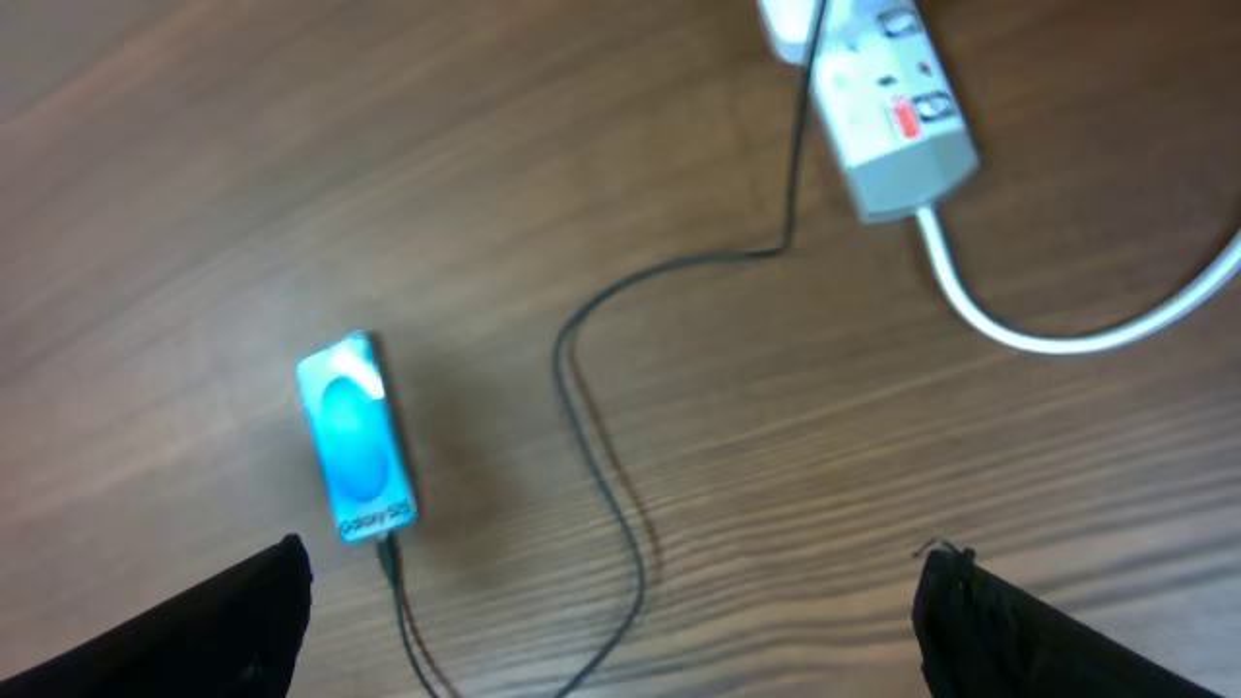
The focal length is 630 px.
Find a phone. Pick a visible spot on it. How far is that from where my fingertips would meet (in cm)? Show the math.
Where the fingertips would meet: at (612, 578), depth ≈ 9.5 cm
Phone: at (342, 386), depth ≈ 46.3 cm
Forward = object depth - fingertip depth = 46.3 - 9.5 = 36.8 cm
Right of the fingertips ≈ -20.1 cm
Down from the fingertips ≈ -0.6 cm
Straight-line distance = sqrt(forward^2 + right^2 + down^2) = sqrt(36.8^2 + (-20.1)^2 + (-0.6)^2) = 41.9 cm
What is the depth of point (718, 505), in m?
0.387
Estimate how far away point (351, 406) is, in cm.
45.9
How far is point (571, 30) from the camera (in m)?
0.443
